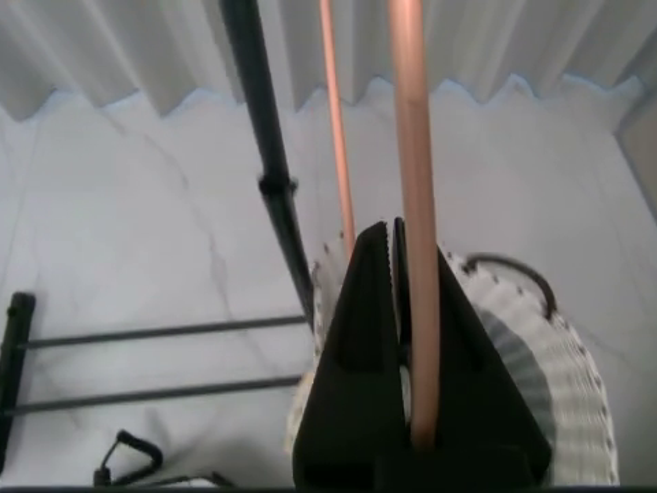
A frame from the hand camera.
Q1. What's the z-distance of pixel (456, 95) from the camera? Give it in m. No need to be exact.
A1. 1.34 m

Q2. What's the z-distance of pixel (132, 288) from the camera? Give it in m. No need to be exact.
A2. 1.13 m

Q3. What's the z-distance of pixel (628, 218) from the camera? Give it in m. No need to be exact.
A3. 1.18 m

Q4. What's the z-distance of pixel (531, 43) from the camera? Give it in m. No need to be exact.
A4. 1.19 m

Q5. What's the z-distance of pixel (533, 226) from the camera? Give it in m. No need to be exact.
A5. 1.17 m

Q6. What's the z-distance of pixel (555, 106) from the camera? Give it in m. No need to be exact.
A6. 1.32 m

